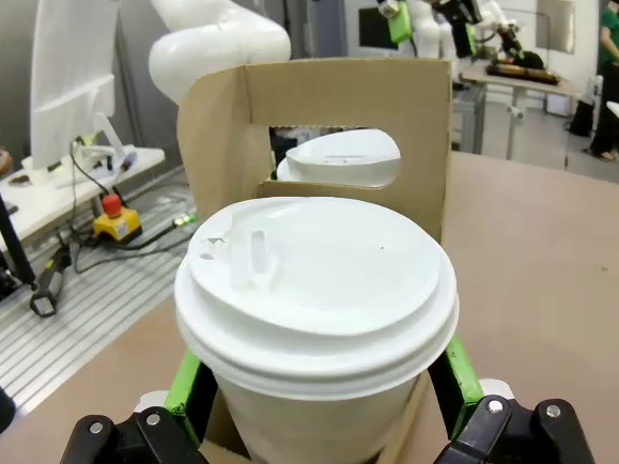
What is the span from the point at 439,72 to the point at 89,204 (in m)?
0.857

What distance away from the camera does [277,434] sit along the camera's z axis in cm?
9.7

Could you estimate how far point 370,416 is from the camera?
0.293 feet

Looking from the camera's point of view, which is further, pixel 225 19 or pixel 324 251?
pixel 225 19

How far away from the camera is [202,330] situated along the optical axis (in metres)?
0.087

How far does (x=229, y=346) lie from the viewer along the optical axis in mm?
83

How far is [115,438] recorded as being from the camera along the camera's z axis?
81 millimetres

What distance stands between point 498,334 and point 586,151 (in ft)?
13.417

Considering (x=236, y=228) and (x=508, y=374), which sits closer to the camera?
(x=236, y=228)

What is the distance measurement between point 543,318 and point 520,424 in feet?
0.889

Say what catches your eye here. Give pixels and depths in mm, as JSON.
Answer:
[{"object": "cup wall", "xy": [318, 428], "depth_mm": 89}]

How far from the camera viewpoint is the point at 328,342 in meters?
0.079

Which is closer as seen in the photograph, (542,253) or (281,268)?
(281,268)

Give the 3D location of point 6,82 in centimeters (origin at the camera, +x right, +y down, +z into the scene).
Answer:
(-193.0, -98.1, 181.9)

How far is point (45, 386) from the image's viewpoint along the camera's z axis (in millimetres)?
438

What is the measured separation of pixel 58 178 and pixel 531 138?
408.5cm

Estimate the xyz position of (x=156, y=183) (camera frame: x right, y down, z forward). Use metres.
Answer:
(-0.441, -0.143, 1.063)

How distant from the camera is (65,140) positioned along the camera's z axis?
2.220ft
